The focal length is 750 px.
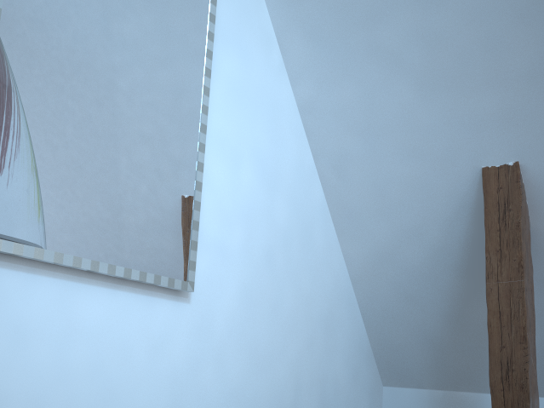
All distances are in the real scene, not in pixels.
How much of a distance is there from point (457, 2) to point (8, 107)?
1.74 m

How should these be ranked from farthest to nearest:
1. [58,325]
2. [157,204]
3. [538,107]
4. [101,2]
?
[538,107], [157,204], [101,2], [58,325]

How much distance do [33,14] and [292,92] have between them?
1495 mm

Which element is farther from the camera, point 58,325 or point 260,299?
point 260,299

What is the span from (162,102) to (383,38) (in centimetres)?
103

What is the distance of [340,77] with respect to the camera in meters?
3.27

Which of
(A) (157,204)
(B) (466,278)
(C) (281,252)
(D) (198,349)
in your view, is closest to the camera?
(A) (157,204)

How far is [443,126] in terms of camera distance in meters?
3.17

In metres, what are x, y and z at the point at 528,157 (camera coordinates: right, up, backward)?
(1.02, 0.19, -3.07)

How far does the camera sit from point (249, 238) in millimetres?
3031

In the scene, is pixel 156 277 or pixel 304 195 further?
pixel 304 195

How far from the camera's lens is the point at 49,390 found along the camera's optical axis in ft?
6.90

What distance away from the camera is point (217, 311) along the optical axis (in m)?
2.81

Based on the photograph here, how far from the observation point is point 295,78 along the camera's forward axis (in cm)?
337

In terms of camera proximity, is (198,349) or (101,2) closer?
(101,2)

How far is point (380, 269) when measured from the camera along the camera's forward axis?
3.66 m

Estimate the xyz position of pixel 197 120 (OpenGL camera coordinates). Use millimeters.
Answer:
(-269, 302, -2738)

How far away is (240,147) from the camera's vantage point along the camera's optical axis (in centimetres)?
302

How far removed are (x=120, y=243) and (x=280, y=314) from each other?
3.42 feet

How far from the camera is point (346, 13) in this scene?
3125 mm

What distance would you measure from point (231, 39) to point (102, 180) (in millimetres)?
994

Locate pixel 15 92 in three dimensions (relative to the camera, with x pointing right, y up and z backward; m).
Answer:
(-0.70, 0.30, -2.04)

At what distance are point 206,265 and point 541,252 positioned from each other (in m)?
1.45
